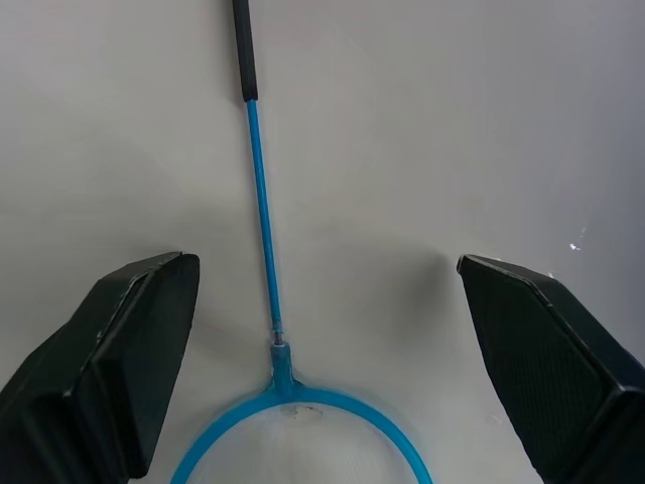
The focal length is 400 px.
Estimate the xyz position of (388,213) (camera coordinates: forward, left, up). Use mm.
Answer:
(106, -19, 7)

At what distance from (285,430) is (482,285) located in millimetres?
68

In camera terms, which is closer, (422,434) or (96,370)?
(96,370)

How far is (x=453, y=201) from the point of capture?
0.351 feet

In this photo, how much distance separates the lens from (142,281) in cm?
7.2

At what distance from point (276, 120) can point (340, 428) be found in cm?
8.9

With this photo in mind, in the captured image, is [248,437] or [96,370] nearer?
[96,370]

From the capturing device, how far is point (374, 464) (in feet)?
0.386

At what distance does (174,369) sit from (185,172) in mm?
48

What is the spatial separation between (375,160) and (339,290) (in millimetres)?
36

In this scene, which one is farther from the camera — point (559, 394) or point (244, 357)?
point (244, 357)

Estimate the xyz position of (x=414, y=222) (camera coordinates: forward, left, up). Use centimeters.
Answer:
(10.7, -2.6, 0.5)

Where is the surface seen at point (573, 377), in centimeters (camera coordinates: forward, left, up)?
(6.2, -4.1, -2.2)

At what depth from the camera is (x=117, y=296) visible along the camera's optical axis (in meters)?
0.067

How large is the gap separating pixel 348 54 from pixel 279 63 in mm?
17

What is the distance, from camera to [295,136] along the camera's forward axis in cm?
10.2

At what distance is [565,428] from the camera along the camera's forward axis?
0.209 ft

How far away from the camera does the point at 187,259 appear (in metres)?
0.088

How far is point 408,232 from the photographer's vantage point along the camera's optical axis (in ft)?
0.350

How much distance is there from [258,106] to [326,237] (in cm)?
3.8

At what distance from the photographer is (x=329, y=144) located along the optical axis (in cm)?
10.3
